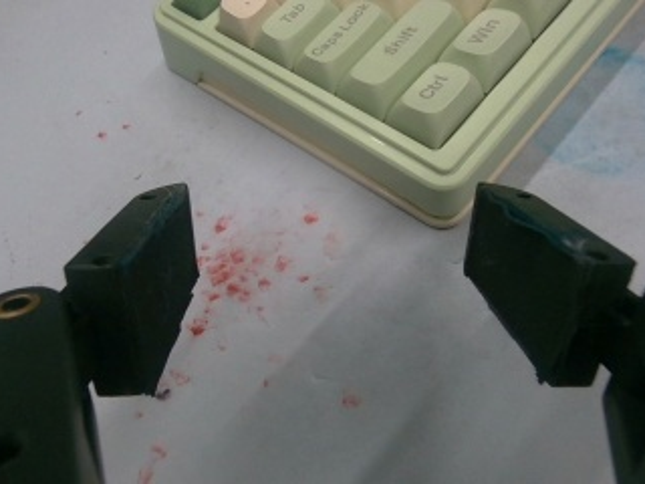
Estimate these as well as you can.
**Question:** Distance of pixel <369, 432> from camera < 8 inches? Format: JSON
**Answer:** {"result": true}

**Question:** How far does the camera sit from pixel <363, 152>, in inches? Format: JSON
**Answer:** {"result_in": 5.1}

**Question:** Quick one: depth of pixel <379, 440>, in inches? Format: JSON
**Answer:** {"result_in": 4.4}

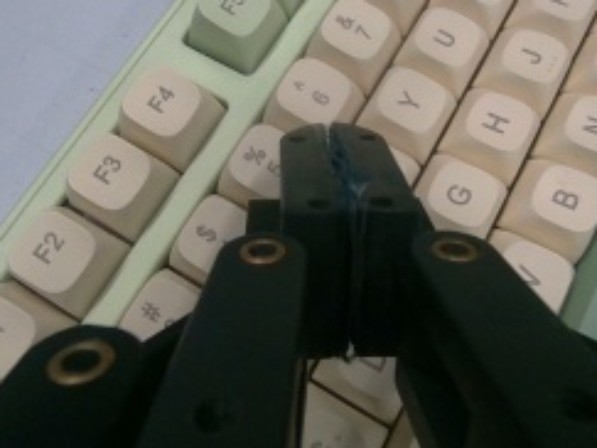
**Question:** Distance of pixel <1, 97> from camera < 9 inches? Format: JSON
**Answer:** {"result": true}

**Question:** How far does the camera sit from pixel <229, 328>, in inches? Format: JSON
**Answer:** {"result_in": 2.5}

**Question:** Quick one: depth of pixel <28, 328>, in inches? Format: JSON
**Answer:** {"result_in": 4.0}

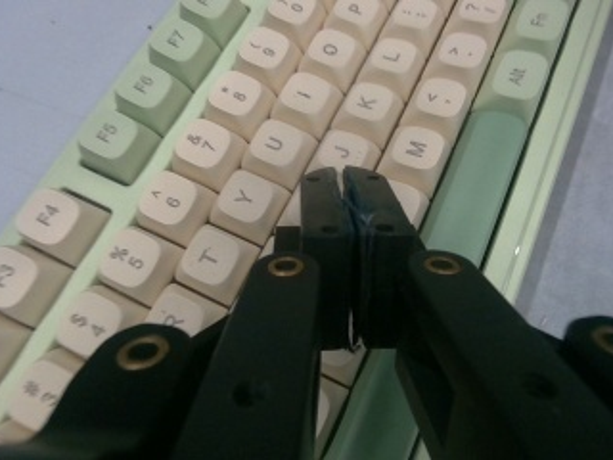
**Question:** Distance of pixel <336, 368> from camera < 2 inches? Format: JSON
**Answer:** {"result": false}

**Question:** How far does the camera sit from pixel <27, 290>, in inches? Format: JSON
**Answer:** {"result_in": 4.3}

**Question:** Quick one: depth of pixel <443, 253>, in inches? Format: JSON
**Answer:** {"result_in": 3.2}

